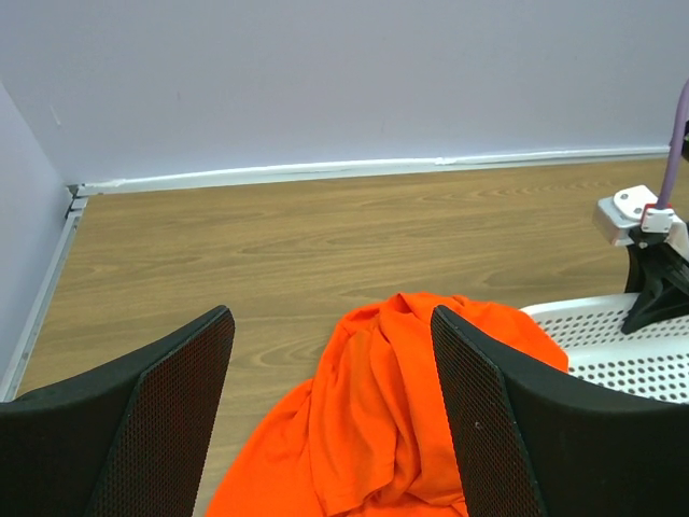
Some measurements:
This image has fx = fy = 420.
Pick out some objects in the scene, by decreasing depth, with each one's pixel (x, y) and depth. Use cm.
- white plastic basket: [651, 362]; 47.5 cm
- orange cloth: [368, 435]; 36.4 cm

